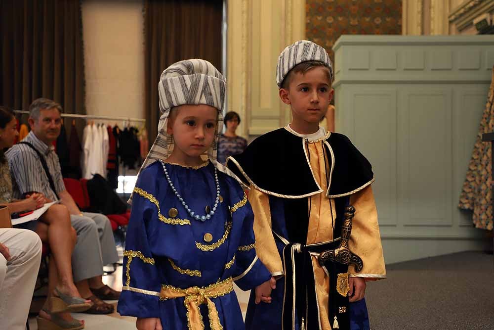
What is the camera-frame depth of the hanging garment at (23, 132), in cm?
644.9
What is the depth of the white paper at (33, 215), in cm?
314.5
